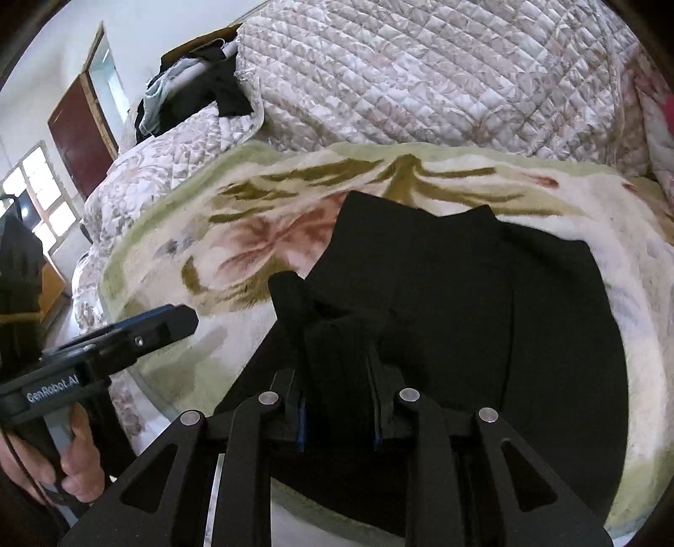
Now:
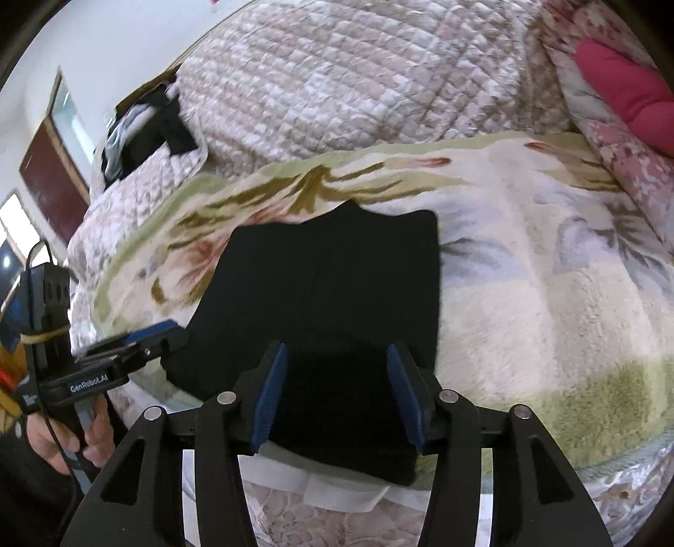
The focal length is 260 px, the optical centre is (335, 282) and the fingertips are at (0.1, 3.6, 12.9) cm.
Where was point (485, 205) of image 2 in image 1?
[608, 246]
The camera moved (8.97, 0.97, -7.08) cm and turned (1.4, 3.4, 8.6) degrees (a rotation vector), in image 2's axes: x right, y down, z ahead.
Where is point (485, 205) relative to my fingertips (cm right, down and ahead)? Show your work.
Same point in image 1: (608, 246)
Lens distortion: too large to triangulate
Depth by eye ≈ 22.2 cm
Right of the camera ≈ 15.1 cm
Down from the camera ≈ -7.7 cm
From the fingertips = (right, down, depth) - fingertips = (15.1, -7.7, 22.2) - (0.1, 3.6, 12.9) = (15.0, -11.3, 9.3) cm
Is that point where the fingertips would close? no
